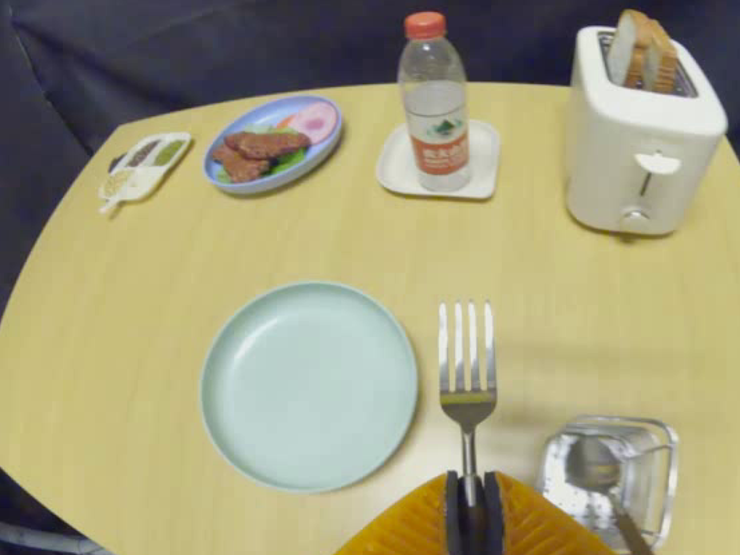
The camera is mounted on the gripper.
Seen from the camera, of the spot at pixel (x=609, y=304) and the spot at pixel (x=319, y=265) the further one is the spot at pixel (x=319, y=265).
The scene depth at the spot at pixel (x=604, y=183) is 32.7 centimetres.
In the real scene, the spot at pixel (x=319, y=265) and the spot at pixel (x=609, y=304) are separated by 28.7 centimetres, point to point.
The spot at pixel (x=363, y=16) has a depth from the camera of 58.8 centimetres.
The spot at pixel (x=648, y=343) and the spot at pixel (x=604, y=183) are 16.9 centimetres apart.
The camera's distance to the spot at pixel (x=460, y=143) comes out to 40.0 centimetres.
